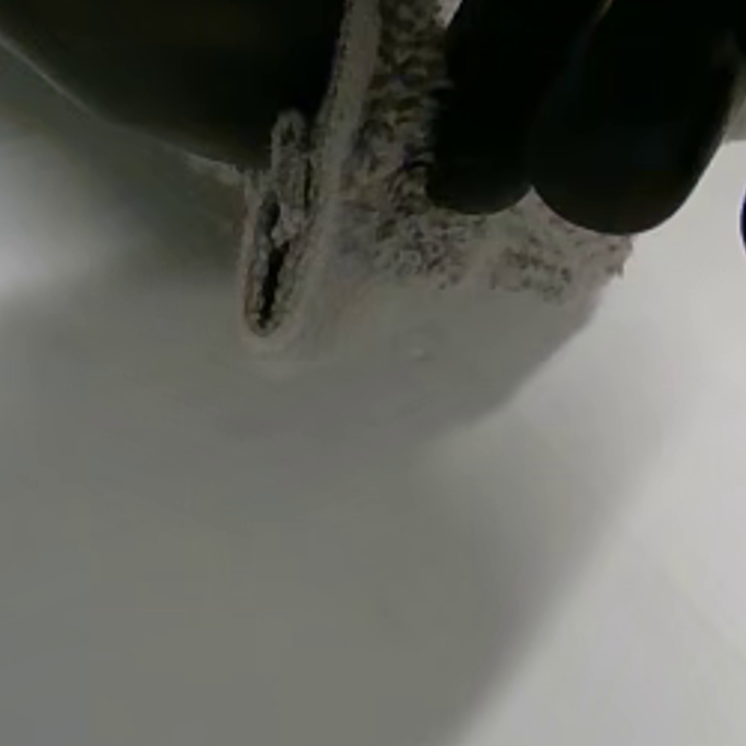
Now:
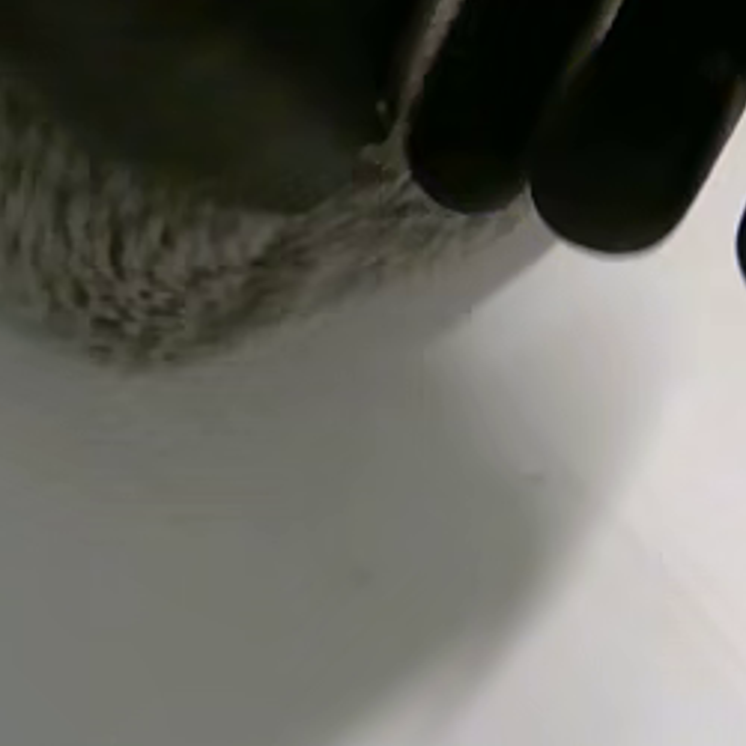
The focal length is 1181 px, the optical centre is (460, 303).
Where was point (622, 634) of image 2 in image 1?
[718, 403]
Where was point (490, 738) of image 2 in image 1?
[604, 463]
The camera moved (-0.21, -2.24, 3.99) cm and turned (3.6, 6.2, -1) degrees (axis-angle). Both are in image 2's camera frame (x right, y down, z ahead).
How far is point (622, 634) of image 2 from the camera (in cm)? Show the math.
Match in image 1: (718, 403)
Lens distortion: small
Corrected for the turn = (718, 403) rotated by (-3.6, -6.2, 1) degrees = (586, 479)
Shift in y = 479 − 634 = -155 px
Pixels from centre = 479 − 303 = 176 px
Depth = (focal length × move down − pixels from centre × move ahead) ÷ shift = (1181 × (-2.24) − 176 × 3.99) ÷ (-155) = (-2645.44 − 702.24) ÷ (-155) = -3347.68 ÷ (-155) = 21.6 cm
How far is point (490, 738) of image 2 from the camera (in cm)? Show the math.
Match in image 1: (604, 463)
Lens distortion: small
Corrected for the turn = (604, 463) rotated by (-3.6, -6.2, 1) degrees = (473, 539)
Shift in y = 539 − 738 = -199 px
Pixels from centre = 539 − 303 = 236 px
Depth = (focal length × move down − pixels from centre × move ahead) ÷ shift = (1181 × (-2.24) − 236 × 3.99) ÷ (-199) = (-2645.44 − 941.64) ÷ (-199) = -3587.08 ÷ (-199) = 18.0 cm
